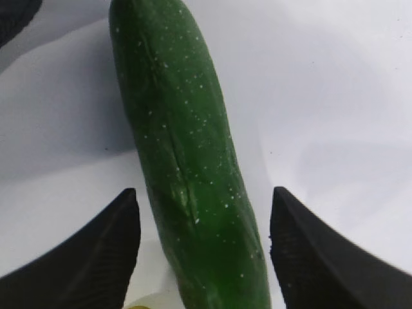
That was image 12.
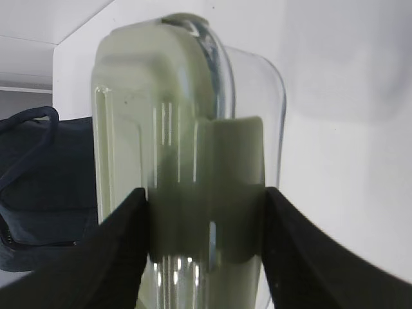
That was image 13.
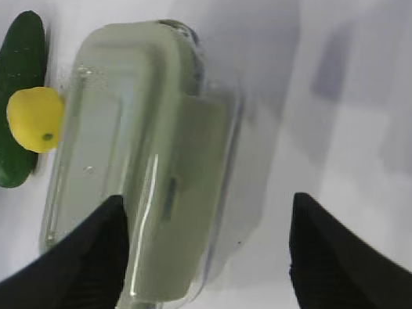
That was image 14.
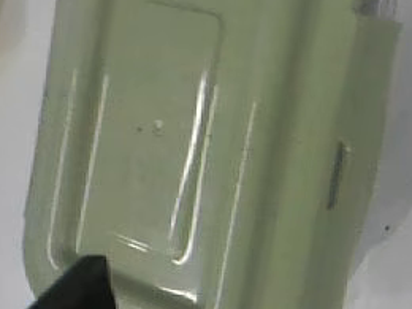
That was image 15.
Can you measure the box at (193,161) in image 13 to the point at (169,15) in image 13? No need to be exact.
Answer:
approx. 353 millimeters
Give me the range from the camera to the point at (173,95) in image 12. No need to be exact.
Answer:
approx. 117 millimeters
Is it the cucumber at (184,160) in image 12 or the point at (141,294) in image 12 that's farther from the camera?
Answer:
the point at (141,294) in image 12
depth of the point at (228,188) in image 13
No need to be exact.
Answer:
approx. 96 millimeters
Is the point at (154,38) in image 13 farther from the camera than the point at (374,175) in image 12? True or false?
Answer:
false
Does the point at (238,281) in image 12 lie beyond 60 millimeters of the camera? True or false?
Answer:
true
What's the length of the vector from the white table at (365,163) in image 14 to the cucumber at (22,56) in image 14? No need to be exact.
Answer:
approx. 334 millimeters
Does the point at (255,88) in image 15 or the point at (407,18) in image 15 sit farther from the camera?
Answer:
the point at (407,18) in image 15
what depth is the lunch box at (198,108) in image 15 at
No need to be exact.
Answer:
approx. 210 millimeters
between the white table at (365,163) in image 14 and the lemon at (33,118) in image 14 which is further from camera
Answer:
the lemon
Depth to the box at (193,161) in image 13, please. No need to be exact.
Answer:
approx. 94 millimeters
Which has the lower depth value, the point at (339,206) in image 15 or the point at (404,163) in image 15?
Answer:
the point at (339,206) in image 15
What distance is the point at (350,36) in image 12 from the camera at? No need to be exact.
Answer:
approx. 197 millimeters
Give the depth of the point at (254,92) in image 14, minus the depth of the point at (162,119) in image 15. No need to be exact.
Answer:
-29 millimeters
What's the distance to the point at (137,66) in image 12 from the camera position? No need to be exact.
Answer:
approx. 120 millimeters
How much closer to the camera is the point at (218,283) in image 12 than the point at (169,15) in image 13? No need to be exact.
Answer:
289 millimeters
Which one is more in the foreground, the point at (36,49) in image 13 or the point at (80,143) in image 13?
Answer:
the point at (80,143) in image 13
